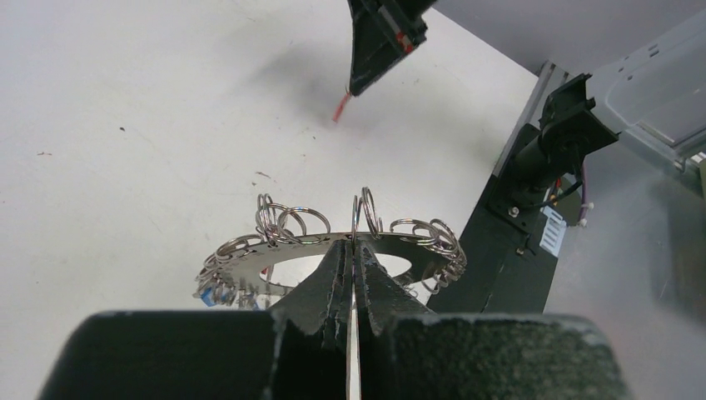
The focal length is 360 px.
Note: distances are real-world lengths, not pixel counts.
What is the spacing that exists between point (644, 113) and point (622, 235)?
0.753 feet

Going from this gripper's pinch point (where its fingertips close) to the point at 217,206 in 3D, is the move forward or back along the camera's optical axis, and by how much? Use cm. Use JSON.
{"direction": "forward", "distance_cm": 23.4}

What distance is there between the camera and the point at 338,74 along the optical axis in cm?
52.2

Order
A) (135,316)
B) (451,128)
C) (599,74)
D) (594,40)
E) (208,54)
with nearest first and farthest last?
(135,316) → (599,74) → (208,54) → (451,128) → (594,40)

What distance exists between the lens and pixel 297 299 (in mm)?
85

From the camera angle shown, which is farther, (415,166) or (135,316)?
(415,166)

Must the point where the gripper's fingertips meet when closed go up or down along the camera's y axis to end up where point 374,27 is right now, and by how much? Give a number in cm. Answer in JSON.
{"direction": "up", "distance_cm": 19.5}

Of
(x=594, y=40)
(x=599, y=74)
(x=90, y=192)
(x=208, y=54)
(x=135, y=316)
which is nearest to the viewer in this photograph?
(x=135, y=316)

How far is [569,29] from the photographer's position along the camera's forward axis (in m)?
0.63

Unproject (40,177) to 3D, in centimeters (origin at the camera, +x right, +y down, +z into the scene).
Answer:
(-31.1, -2.6, 35.0)

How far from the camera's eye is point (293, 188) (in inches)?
16.45

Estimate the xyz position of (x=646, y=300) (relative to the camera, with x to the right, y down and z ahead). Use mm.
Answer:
(391, 131, 482)

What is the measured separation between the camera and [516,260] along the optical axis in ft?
1.49

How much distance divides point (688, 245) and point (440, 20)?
0.55 meters

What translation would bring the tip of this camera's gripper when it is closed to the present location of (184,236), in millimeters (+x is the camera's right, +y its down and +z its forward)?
(-172, 14, 211)

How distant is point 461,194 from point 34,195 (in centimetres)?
46.8

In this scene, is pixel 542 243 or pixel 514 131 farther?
pixel 514 131

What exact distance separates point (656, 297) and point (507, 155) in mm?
278

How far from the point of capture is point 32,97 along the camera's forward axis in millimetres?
385

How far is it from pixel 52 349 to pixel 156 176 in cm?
17.7

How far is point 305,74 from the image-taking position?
1.655ft

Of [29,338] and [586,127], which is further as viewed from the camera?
[586,127]

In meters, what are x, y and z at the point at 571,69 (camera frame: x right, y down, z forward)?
(0.402, -0.251, 0.673)

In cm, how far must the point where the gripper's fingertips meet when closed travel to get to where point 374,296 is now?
6.3

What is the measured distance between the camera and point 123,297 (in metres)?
0.32

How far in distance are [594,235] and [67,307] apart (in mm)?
625

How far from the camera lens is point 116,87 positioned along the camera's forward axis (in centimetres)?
41.6
